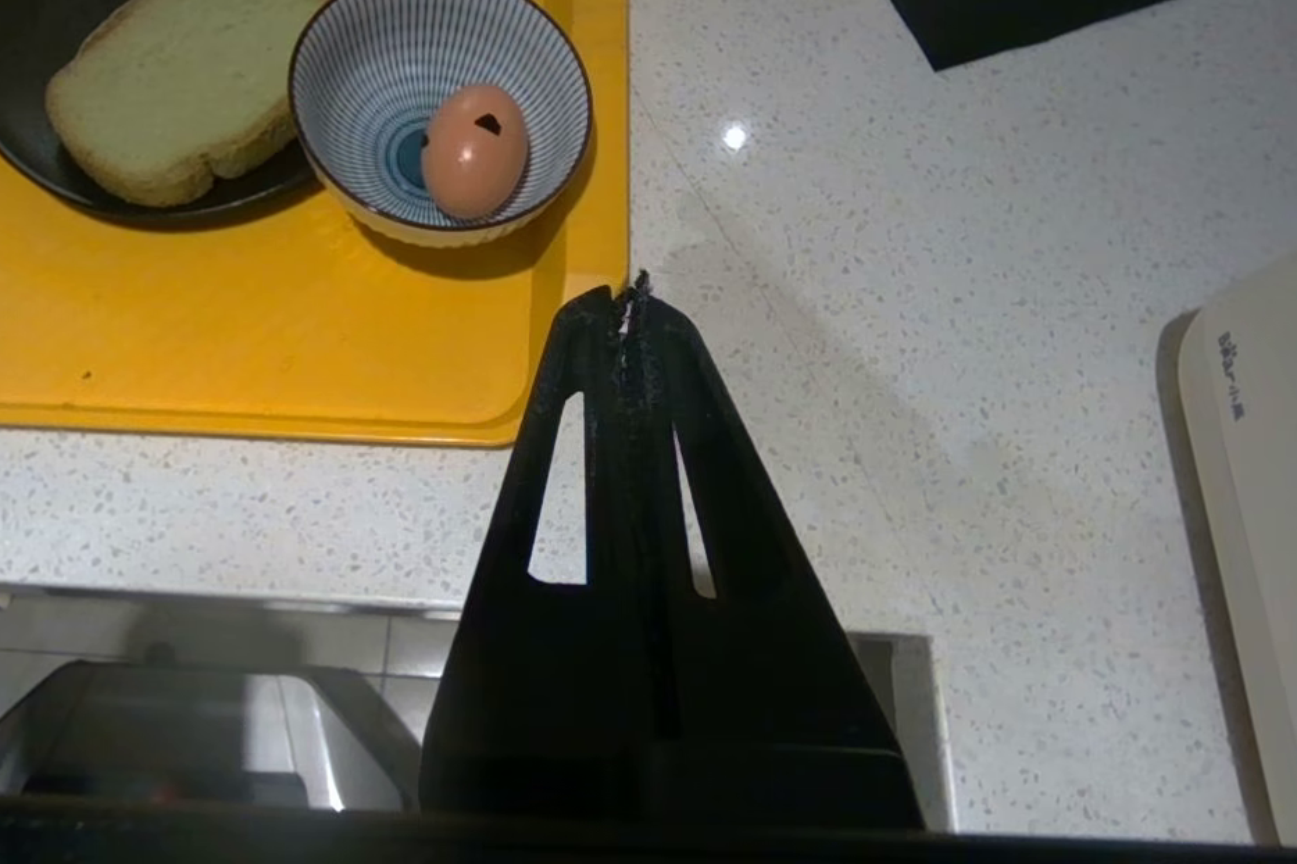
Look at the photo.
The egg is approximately 4.0 cm in width.
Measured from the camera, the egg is 34.2 cm away.
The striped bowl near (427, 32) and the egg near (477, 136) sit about 5.8 cm from each other.
